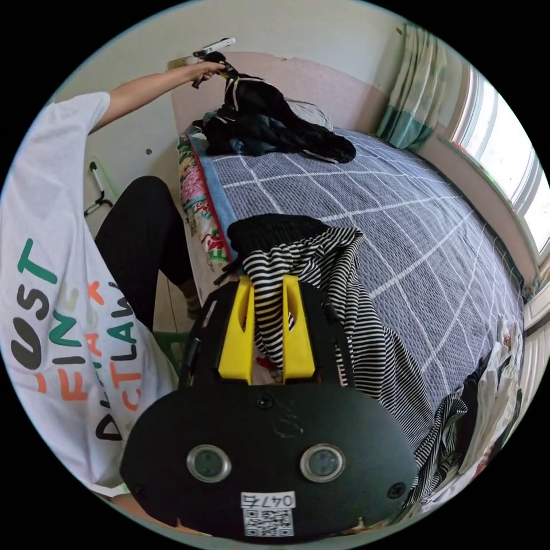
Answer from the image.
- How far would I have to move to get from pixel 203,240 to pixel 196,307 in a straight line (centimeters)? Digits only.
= 36
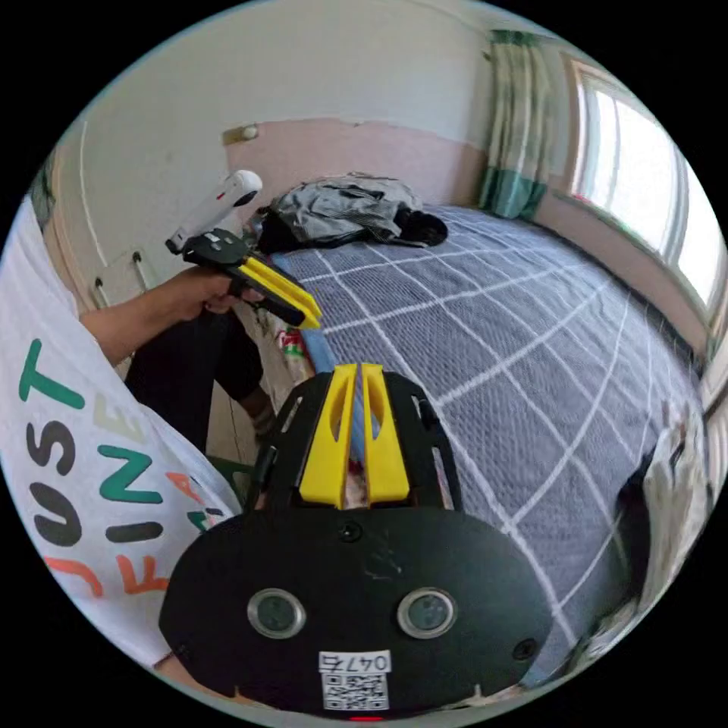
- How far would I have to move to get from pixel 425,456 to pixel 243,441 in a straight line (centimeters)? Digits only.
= 75
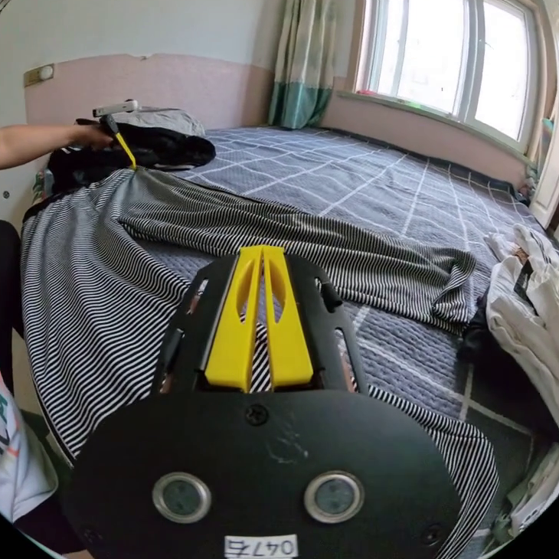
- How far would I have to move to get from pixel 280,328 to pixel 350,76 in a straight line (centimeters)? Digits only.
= 181
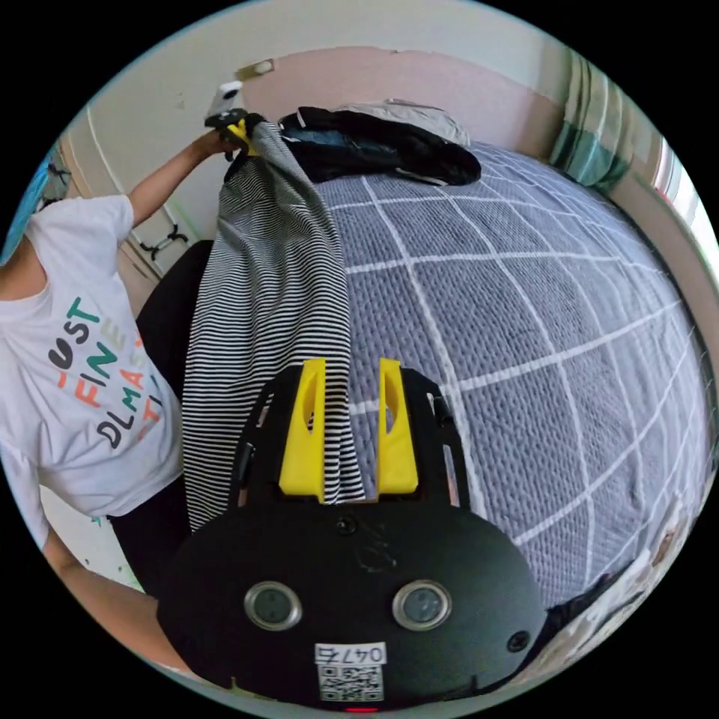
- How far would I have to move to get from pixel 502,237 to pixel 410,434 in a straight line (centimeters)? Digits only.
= 35
